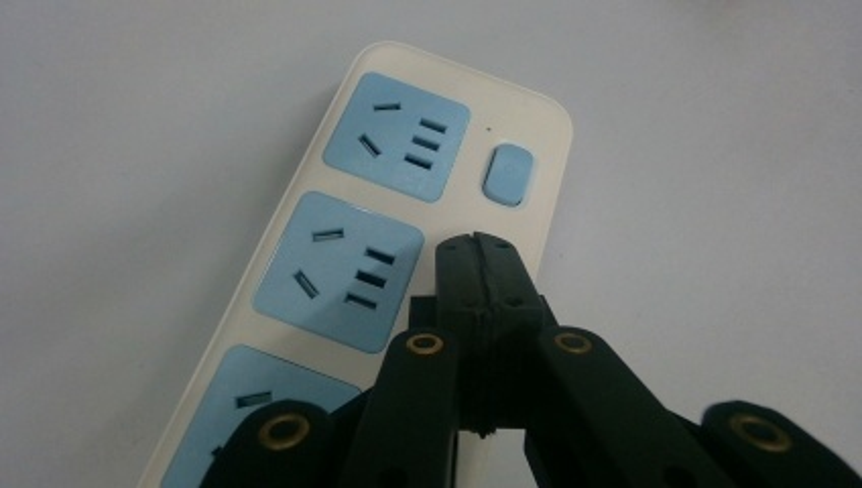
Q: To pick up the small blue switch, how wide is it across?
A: 12 mm
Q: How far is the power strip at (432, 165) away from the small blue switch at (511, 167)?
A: 23 mm
